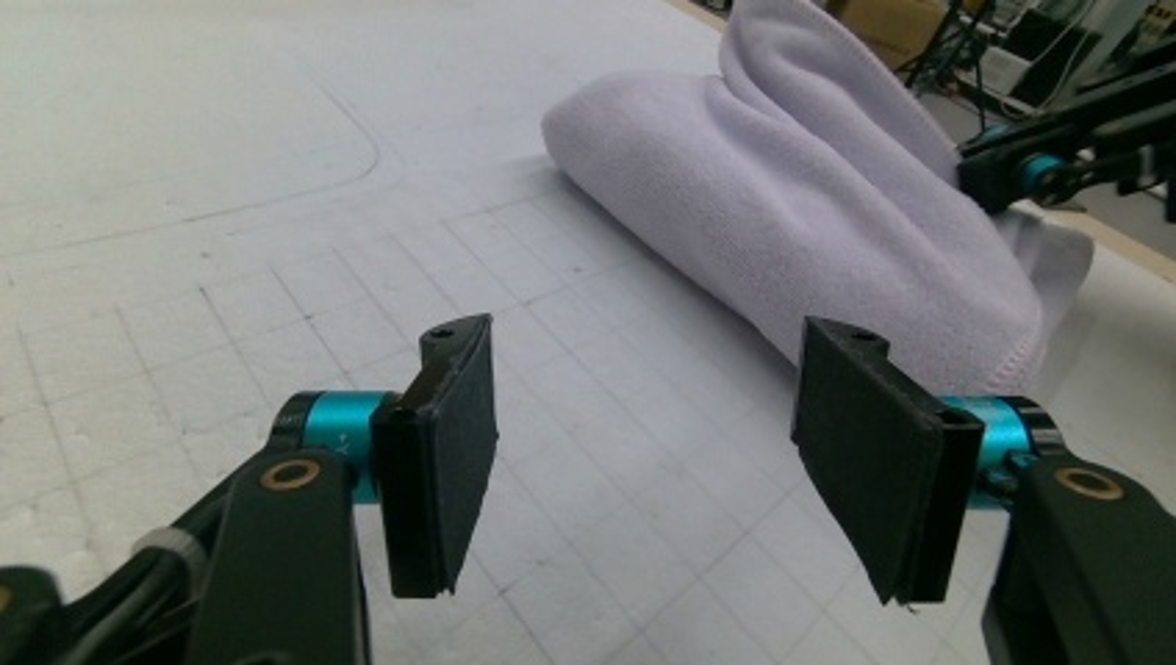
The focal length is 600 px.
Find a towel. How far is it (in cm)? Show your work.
Location: (769, 167)
Opposite edges: (675, 76), (1031, 381)
Size in pixels = √((1031 − 675)² + (381 − 76)²) = 469 px
True size ≈ 16.0 cm
Distance = focal length × true size / size in pixels = 600 × 16.0 / 469 = 20.5 cm
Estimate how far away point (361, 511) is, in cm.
11.9
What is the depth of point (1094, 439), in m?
0.215
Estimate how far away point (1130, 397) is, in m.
0.238
